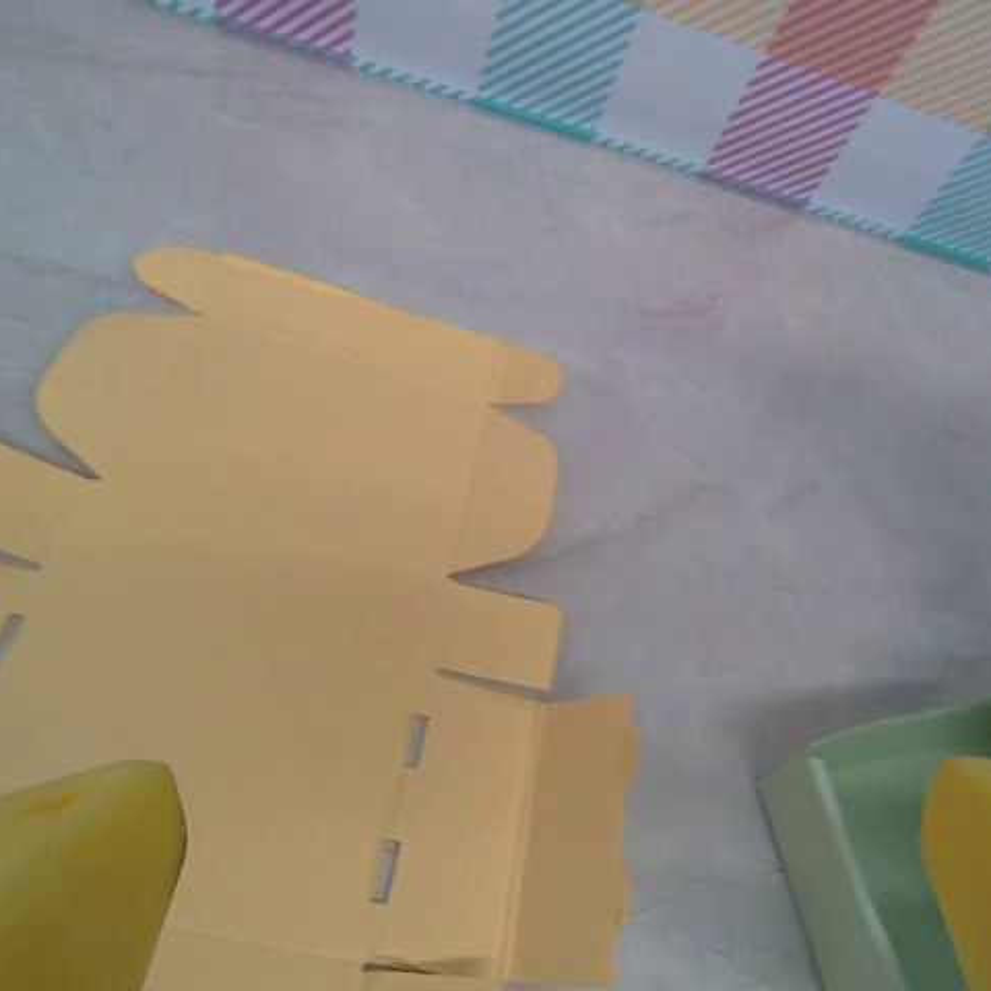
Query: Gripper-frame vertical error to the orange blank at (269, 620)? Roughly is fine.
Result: down by 10 centimetres
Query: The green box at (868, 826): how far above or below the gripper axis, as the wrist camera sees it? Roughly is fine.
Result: down by 20 centimetres
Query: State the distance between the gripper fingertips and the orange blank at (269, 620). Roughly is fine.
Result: 23 centimetres
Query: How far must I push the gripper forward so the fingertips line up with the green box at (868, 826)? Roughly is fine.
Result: 17 centimetres
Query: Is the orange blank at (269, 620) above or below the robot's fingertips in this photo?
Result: above
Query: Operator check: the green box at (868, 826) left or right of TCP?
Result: right
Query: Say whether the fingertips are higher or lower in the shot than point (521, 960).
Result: higher
